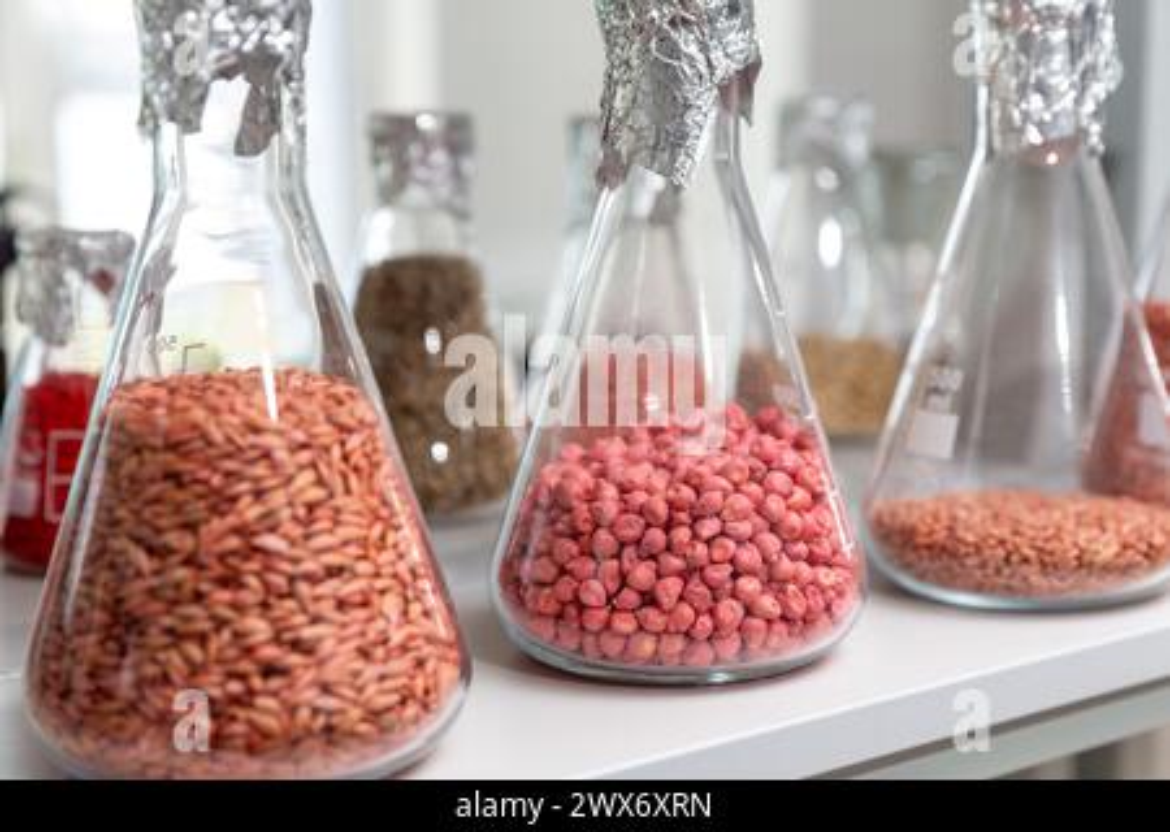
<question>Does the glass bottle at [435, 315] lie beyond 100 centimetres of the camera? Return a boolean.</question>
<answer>false</answer>
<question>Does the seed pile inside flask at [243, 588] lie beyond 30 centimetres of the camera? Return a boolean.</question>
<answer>true</answer>
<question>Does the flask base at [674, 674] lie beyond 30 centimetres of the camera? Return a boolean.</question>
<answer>true</answer>
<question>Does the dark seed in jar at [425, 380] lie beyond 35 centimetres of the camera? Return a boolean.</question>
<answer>true</answer>
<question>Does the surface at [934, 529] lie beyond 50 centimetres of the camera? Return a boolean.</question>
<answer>true</answer>
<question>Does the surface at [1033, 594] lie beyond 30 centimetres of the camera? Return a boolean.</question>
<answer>true</answer>
